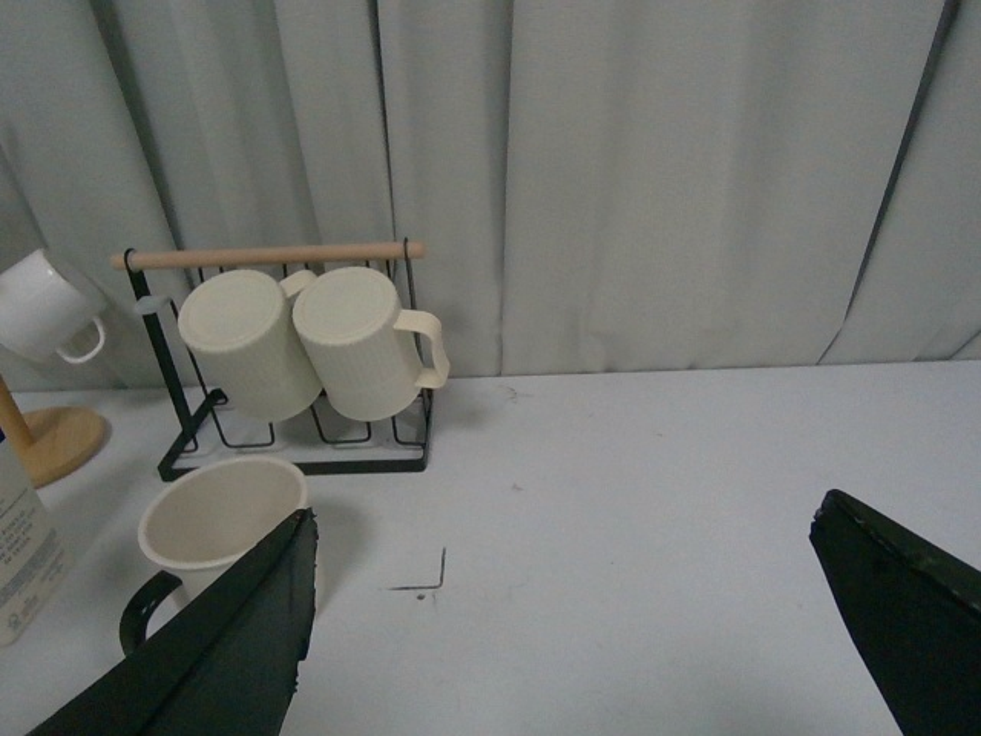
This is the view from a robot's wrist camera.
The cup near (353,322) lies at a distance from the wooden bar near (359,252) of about 9.1 centimetres.
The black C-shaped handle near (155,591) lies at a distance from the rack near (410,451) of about 24.3 centimetres.
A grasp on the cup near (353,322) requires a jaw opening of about 8.9 centimetres.
